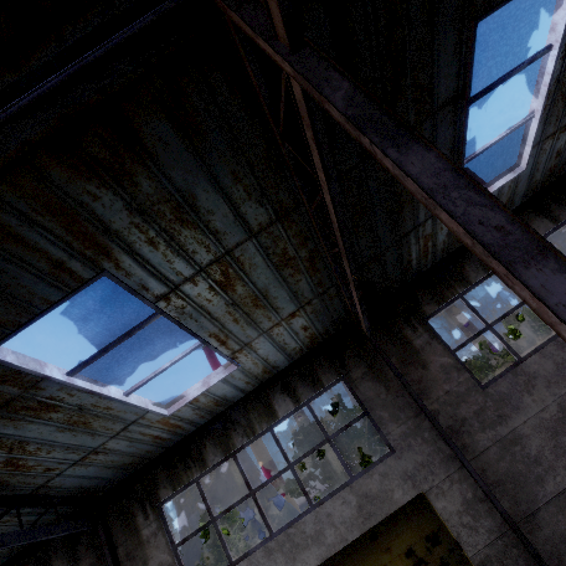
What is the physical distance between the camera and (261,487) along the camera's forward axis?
9.41 m

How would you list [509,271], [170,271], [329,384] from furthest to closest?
[329,384]
[170,271]
[509,271]

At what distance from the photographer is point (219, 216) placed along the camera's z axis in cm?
566

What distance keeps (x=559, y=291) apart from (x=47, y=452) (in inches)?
351

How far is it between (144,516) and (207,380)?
3946 mm

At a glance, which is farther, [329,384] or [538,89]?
[329,384]

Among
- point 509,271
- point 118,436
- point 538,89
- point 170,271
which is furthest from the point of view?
point 118,436

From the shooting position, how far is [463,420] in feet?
28.7

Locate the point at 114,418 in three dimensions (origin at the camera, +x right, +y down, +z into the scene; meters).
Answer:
(-3.37, 2.73, 8.08)

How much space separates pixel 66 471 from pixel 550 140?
505 inches

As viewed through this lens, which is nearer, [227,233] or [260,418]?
[227,233]

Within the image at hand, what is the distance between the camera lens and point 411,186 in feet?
7.42

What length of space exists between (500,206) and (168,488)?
10.4 m

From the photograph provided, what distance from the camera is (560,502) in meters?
7.76

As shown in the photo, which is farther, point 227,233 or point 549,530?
point 549,530

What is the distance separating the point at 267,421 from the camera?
32.5 ft

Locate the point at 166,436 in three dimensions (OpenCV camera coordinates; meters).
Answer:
(-2.82, 3.74, 9.78)

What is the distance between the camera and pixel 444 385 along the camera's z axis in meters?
9.14

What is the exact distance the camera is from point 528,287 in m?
1.83

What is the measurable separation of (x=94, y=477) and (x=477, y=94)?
1128 centimetres

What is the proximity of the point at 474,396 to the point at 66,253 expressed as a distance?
8544 mm

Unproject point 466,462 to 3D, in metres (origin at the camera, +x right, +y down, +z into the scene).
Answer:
(3.84, 3.76, 8.23)

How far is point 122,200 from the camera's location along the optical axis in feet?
15.6
